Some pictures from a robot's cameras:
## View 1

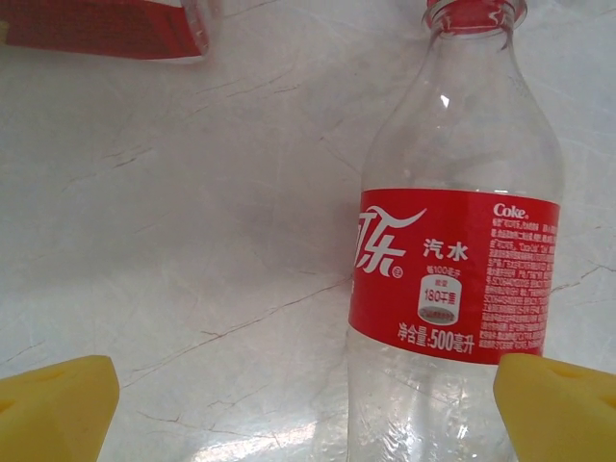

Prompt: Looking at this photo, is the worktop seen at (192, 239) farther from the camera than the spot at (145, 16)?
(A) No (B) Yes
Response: B

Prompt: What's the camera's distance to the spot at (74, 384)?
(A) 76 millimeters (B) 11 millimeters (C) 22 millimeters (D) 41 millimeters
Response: A

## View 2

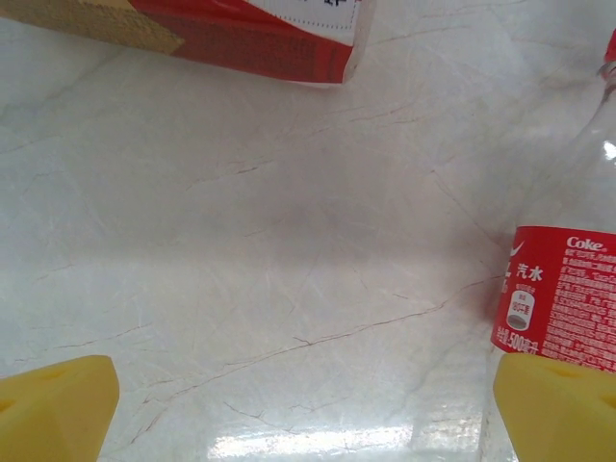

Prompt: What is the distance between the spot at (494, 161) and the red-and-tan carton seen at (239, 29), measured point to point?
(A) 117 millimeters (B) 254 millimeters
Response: A

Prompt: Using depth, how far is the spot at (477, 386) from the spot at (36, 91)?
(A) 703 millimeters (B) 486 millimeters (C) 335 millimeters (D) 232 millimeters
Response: D

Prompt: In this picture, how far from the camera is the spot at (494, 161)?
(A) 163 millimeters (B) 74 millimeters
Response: A

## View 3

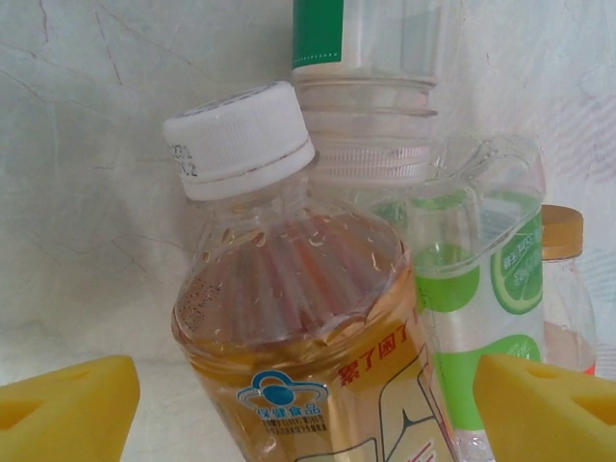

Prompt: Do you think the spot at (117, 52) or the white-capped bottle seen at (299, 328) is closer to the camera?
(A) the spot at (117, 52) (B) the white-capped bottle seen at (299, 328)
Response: B

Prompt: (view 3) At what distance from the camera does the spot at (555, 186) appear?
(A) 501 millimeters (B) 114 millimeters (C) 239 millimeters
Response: C

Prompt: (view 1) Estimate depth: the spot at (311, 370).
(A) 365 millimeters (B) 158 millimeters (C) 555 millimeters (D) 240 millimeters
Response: B

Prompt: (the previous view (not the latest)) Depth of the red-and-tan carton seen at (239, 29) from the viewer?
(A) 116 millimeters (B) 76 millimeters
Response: A

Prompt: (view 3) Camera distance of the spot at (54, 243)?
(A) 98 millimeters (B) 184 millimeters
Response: A

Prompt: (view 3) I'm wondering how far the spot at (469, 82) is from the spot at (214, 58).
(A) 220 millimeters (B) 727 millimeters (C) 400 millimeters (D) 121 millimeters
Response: D

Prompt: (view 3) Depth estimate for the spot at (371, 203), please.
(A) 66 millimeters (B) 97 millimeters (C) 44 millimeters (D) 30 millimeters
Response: B

